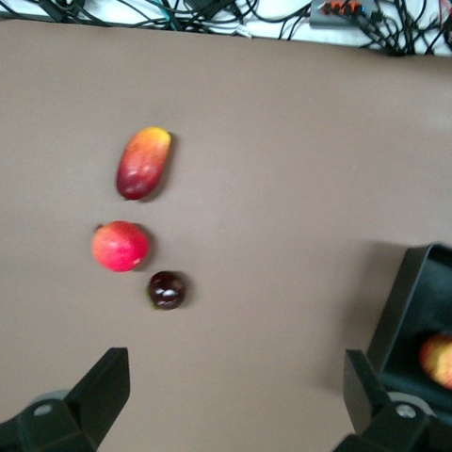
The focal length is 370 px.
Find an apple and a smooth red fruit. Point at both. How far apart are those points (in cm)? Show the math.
Apple: pixel (451, 362), depth ≈ 50.0 cm
Smooth red fruit: pixel (146, 151), depth ≈ 54.5 cm
Offset in the image plane ≈ 52.8 cm
Depth offset = 54.5 - 50.0 = 4.5 cm
Distance = √(offset in the image plane² + depth offset²) = √(52.8² + 4.5²) = 53.0 cm
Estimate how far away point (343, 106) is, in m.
0.575
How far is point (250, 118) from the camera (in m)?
0.586
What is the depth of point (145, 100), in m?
0.598
